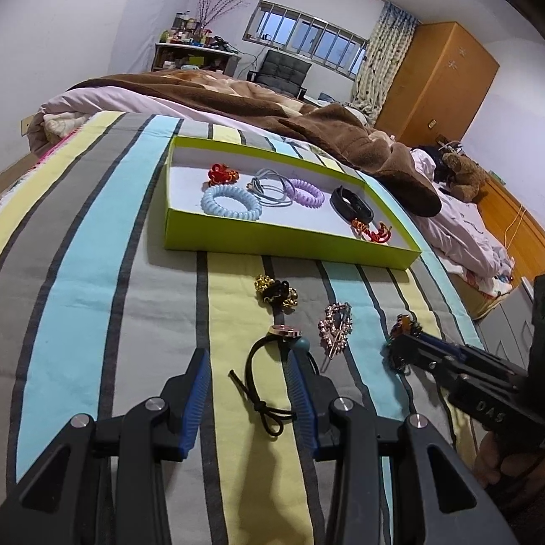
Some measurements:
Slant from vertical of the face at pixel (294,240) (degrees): 3
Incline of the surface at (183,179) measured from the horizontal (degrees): 1
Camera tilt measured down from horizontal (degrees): 42
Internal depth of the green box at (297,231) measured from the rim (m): 0.03
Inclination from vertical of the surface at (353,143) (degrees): 56
